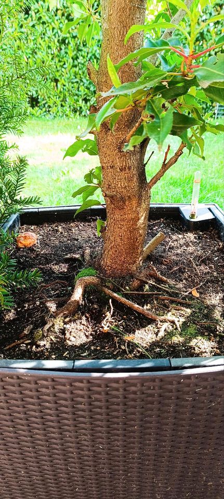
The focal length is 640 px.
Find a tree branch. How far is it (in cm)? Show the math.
Pixel: (166, 165)
Edges: (148, 188), (183, 142)
Size in pixels = sqrt((183 - 148)^2 + (188 - 142)^2) = 58 px
Real size: about 10.1 cm
Depth = focal length * real size / size in pixels = 640 * 10.1 / 58 = 111.4 cm
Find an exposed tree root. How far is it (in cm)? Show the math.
Pixel: (98, 284)
Edges: (72, 293), (176, 320)
Size in pixels = sqrt((176 - 72)^2 + (320 - 293)^2) = 107 px
Real size: about 19.4 cm
Depth = focal length * real size / size in pixels = 640 * 19.4 / 107 = 116.0 cm
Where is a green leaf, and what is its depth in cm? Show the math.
Pixel: (153, 27)
Edges: (128, 31), (182, 27)
Size in pixels = sqrt((182 - 128)^2 + (31 - 27)^2) = 54 px
Real size: about 7.7 cm
Depth = focal length * real size / size in pixels = 640 * 7.7 / 54 = 91.3 cm
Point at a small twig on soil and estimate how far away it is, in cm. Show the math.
Pixel: (160, 286)
Edges: (139, 278), (181, 293)
Size in pixels = sqrt((181 - 139)^2 + (293 - 278)^2) = 45 px
Real size: about 8.6 cm
Depth = focal length * real size / size in pixels = 640 * 8.6 / 45 = 122.3 cm
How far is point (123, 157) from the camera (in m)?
1.108
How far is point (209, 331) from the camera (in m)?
1.111
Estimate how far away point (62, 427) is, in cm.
98.9
